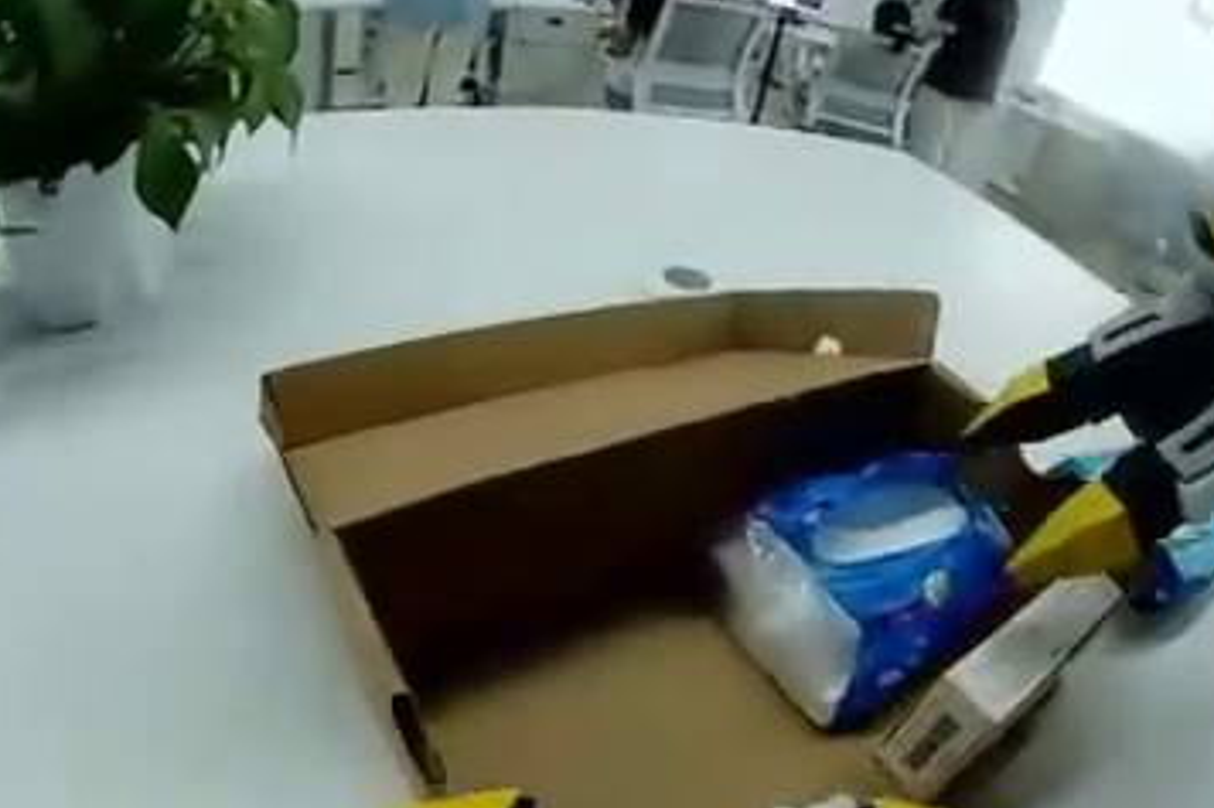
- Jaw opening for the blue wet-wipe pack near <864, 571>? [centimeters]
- 9.6 cm
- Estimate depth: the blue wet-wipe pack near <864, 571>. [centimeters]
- 27.2 cm
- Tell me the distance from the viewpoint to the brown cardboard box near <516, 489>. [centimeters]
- 23.0 cm
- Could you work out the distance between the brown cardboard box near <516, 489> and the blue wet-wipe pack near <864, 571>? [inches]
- 5.3 in
